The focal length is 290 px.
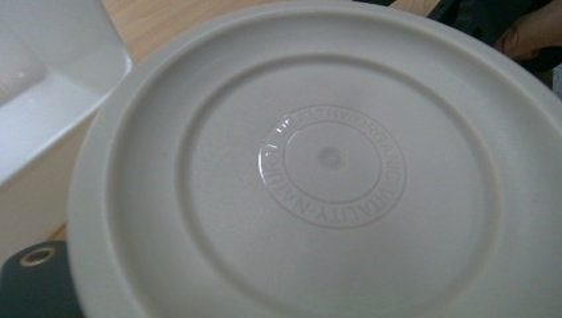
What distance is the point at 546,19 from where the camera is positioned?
147 mm

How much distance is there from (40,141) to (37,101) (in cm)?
4.0

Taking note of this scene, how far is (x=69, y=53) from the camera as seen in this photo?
0.178m

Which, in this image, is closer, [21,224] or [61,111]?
[21,224]

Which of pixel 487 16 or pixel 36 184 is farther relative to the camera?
pixel 487 16

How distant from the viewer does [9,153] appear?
178 mm

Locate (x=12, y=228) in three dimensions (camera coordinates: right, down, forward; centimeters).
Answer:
(-11.2, 2.9, 11.9)

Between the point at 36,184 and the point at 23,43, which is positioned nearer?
the point at 36,184

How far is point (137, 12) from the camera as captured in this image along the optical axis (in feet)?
0.890

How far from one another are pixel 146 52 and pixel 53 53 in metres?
0.065

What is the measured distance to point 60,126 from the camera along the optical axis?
19.0 centimetres

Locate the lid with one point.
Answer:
(312,174)

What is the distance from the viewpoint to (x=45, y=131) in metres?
0.187

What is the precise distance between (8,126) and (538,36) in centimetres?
32.2

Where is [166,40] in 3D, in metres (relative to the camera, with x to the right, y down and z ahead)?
(-0.099, -0.103, 0.247)

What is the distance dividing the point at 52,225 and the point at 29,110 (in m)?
0.111

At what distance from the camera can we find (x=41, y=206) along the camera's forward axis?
0.126 metres

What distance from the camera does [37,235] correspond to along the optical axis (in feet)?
0.436
